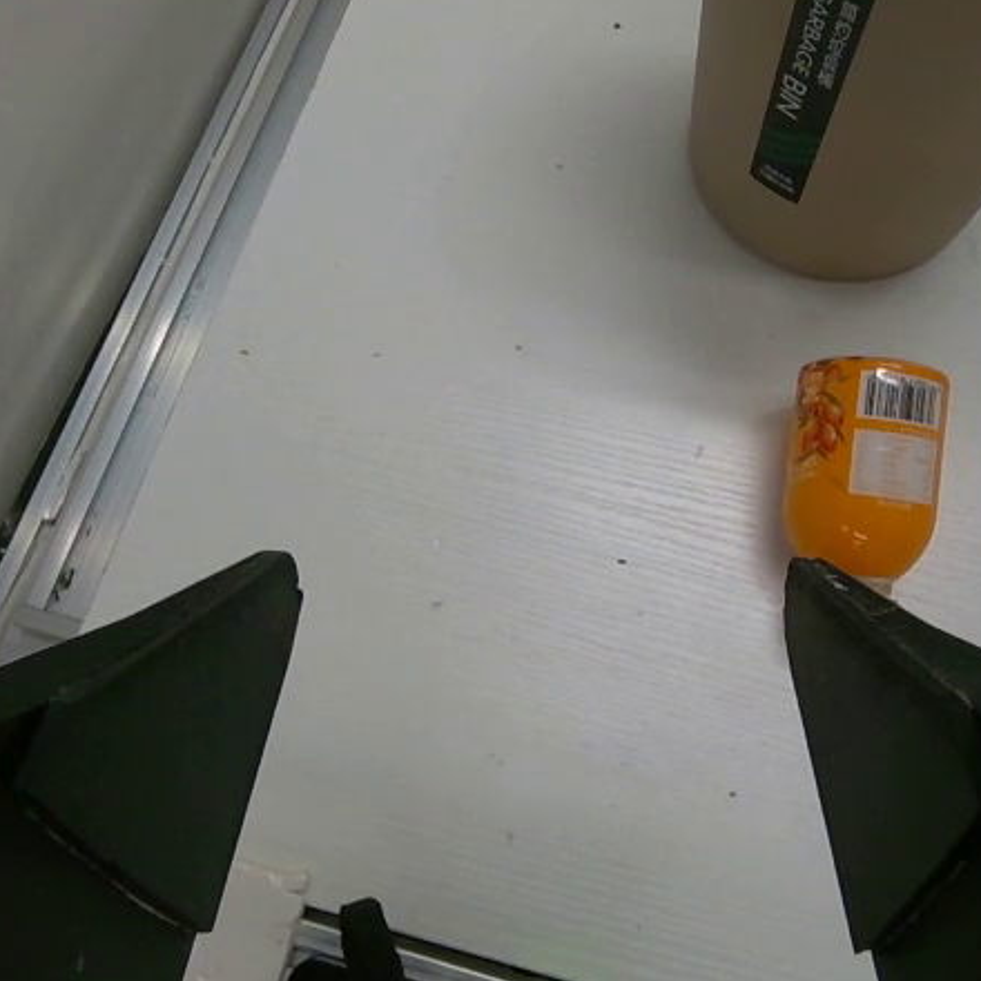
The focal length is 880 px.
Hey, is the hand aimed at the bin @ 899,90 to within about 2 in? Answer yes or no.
no
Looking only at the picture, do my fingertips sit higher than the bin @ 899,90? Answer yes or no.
no
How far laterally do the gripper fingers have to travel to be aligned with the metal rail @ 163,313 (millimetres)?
213 left
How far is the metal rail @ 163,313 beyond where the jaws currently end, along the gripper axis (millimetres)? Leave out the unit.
280
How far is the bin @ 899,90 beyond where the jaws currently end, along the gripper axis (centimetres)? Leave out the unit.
22
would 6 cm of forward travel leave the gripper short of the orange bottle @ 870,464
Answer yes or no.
yes
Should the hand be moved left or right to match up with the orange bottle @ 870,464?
right
